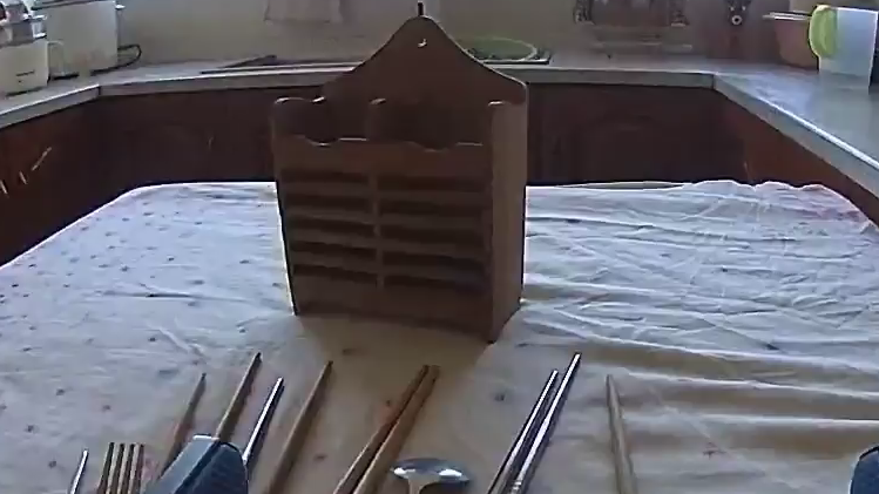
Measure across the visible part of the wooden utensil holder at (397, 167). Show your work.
Physical span ≈ 19.1 cm
Edge pixels: (392, 319), (403, 23)
Apparent span = sqrt((403 - 392)^2 + (319 - 23)^2) = 296 px
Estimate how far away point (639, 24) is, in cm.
178.0
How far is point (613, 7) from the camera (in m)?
1.753
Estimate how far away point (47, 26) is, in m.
1.606
